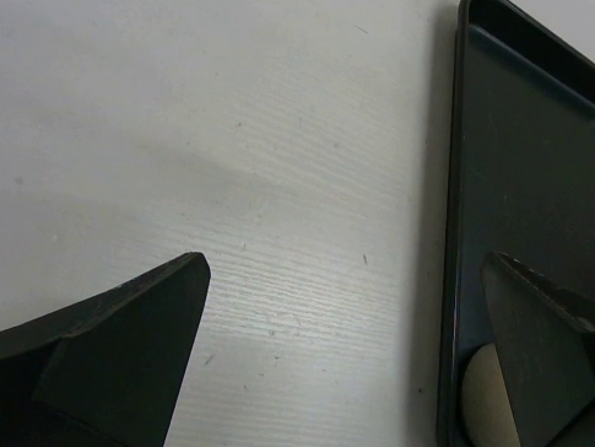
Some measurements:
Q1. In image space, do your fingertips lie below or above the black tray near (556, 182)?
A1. below

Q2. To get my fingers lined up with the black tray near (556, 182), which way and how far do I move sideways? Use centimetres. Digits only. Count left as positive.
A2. -15.8

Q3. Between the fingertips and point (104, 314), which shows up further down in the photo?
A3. point (104, 314)

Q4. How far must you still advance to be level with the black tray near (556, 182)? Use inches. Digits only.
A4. 6.7

